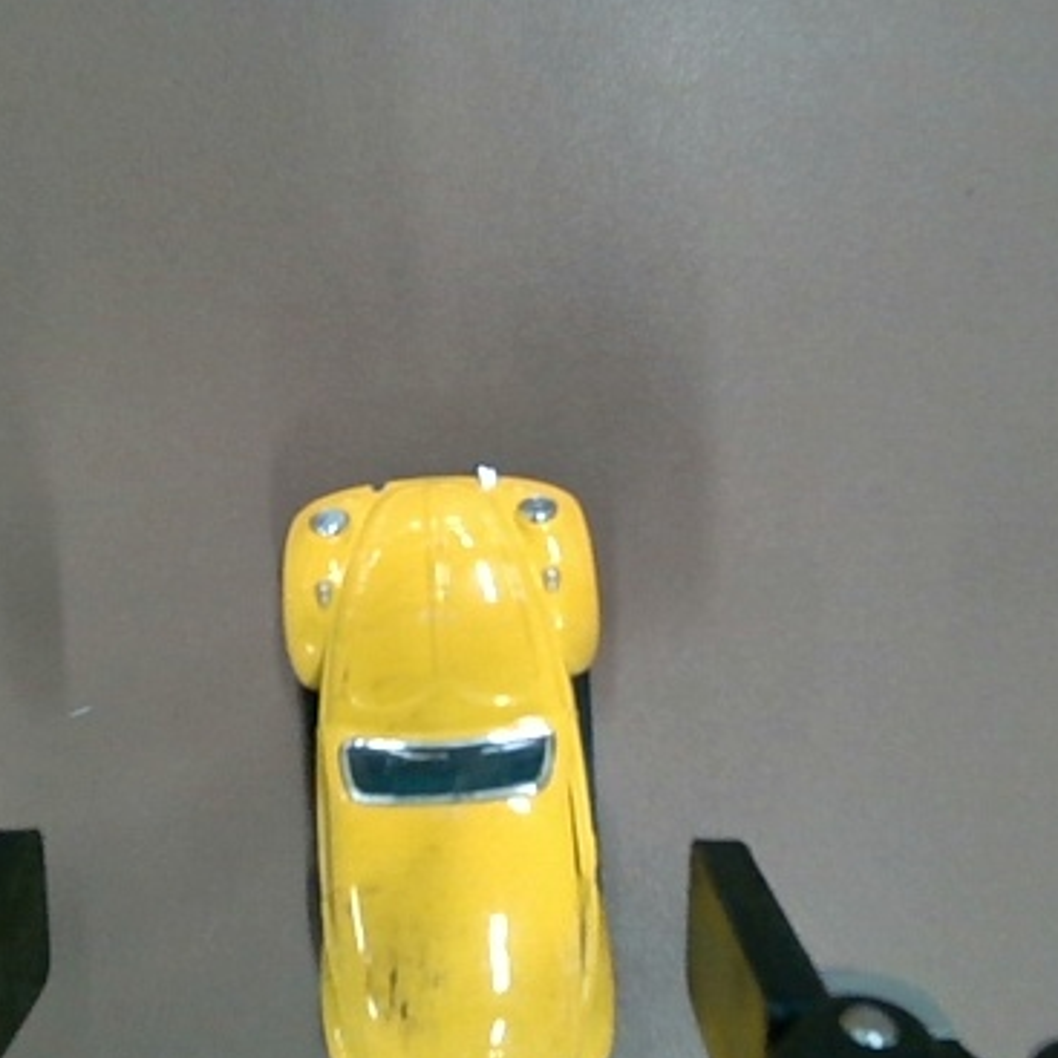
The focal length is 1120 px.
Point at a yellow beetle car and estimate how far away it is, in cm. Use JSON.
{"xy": [439, 595], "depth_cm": 15.8}
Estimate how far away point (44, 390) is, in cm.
17.9
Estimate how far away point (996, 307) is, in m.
0.179
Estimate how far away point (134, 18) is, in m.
0.174
